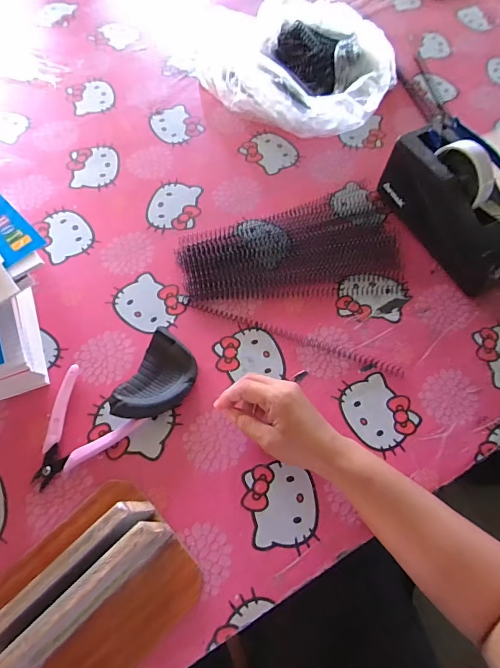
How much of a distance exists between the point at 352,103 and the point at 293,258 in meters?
0.250

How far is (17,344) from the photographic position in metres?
0.403

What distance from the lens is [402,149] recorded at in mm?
488

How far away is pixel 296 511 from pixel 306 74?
63.2 centimetres

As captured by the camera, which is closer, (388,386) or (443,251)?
(388,386)

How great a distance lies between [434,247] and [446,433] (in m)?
0.234

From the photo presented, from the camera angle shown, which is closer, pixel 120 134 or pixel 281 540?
pixel 281 540

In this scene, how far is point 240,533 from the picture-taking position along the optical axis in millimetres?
388

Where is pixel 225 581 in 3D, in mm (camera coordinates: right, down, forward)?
(-23, 230, 373)

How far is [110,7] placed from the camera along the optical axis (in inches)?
29.25

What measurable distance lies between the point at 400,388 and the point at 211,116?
1.639 feet

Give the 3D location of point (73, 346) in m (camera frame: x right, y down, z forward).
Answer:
(-0.204, 0.015, 0.463)

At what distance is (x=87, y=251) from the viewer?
20.33 inches

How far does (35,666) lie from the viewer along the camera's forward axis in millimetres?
341

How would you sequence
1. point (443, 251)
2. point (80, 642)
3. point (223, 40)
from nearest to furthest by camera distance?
point (80, 642) → point (443, 251) → point (223, 40)

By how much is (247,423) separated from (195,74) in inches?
23.41

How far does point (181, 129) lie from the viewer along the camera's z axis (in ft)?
2.011

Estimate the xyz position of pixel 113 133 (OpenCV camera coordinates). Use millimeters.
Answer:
(-207, -304, 607)

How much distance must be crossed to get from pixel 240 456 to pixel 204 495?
52 millimetres

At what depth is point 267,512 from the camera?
39.9 centimetres

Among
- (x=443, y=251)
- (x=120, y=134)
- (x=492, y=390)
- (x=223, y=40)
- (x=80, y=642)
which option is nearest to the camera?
(x=80, y=642)

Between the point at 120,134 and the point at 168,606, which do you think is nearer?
the point at 168,606

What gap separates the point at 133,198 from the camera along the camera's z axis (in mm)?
556
